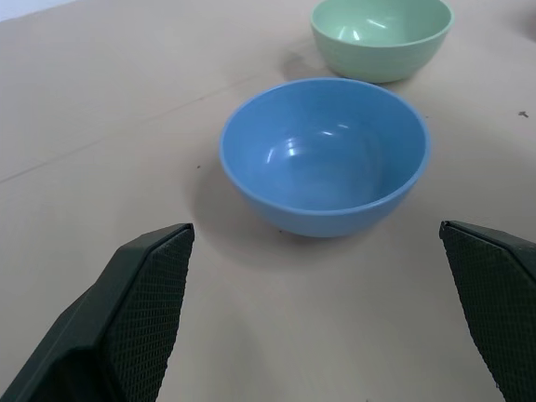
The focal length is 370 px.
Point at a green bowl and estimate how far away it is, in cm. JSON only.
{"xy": [380, 33], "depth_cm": 39.0}
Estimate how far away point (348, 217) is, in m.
0.183
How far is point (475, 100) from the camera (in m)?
0.322
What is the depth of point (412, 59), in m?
0.309
